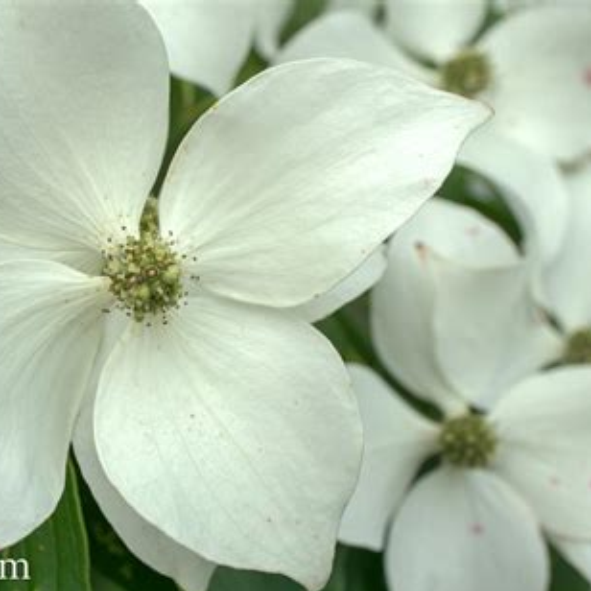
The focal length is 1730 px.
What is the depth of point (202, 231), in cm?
21.3
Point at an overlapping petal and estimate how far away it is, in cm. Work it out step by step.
Position in the image: (306, 175)
Edges: (179, 244), (459, 98)
Span in the image = √((459 - 179)² + (244 - 98)²) = 316 px
Real span ≈ 3.7 cm
Distance = focal length · real span / span in the image = 1730 · 3.7 / 316 = 20.3 cm
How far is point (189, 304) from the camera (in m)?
0.21
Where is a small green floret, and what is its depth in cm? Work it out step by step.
Position in the image: (144, 271)
Edges: (146, 319), (148, 202)
Span in the image = √((148 - 146)² + (319 - 202)²) = 117 px
Real span ≈ 1.4 cm
Distance = focal length · real span / span in the image = 1730 · 1.4 / 117 = 20.7 cm
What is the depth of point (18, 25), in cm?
19.8
